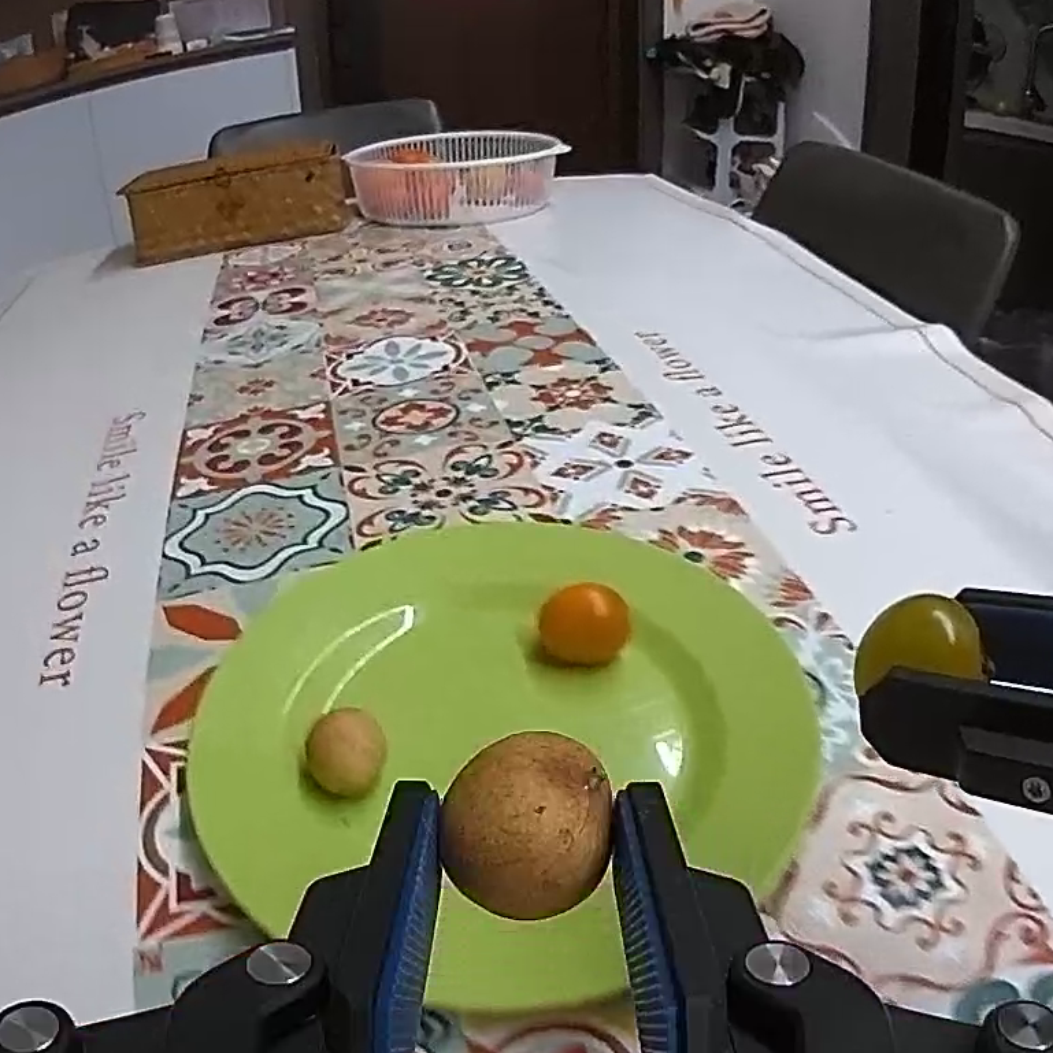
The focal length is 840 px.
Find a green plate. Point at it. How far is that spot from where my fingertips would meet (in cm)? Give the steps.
Where the fingertips would meet: pixel (524, 811), depth ~ 13.1 cm
Green plate: pixel (416, 629), depth ~ 33.4 cm
Ahead = object depth - fingertip depth = 33.4 - 13.1 = 20.3 cm
Right of the fingertips ~ -4.3 cm
Down from the fingertips ~ -2.0 cm
Distance = sqrt(ahead**2 + right**2 + down**2) = sqrt(20.3**2 + (-4.3)**2 + (-2.0)**2) = 20.8 cm
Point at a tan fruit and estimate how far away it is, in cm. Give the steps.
Position in the image: (531, 801)
Opposite edges: (526, 733), (526, 919)
Size in the image = 919 - 733 = 186 px
Real size ~ 2.6 cm
Distance = focal length * real size / size in the image = 840 * 2.6 / 186 = 11.7 cm
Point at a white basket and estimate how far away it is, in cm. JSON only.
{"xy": [478, 177], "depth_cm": 85.3}
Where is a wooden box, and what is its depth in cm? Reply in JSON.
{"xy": [227, 201], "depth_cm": 82.4}
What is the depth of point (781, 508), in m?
0.409
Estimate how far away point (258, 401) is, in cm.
52.5
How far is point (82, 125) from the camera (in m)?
1.418
